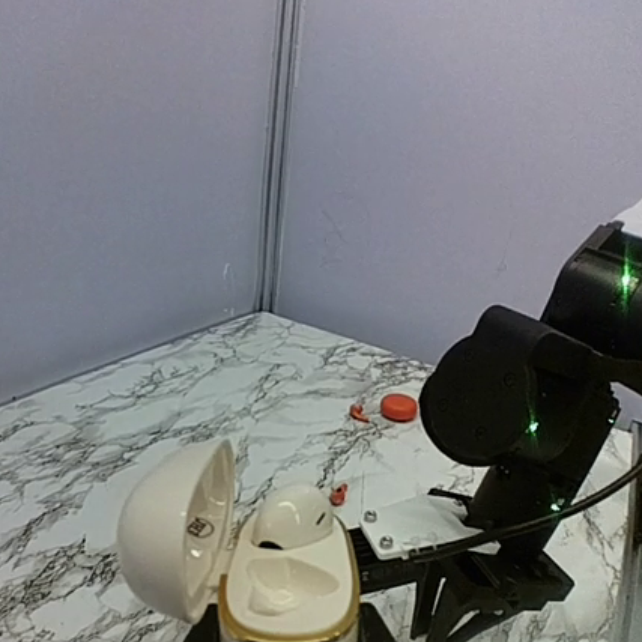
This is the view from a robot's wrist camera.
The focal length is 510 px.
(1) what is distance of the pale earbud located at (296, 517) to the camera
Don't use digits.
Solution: Ninety-five millimetres.
